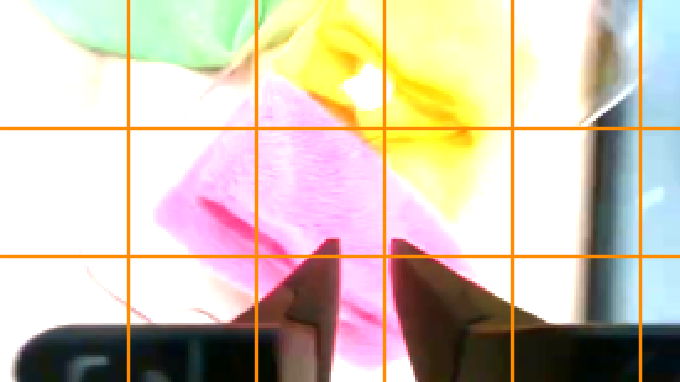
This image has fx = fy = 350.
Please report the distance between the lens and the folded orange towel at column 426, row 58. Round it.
18 centimetres
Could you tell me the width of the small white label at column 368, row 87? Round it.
2 centimetres
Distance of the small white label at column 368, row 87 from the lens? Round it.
17 centimetres
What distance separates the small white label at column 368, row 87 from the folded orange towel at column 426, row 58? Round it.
4 centimetres
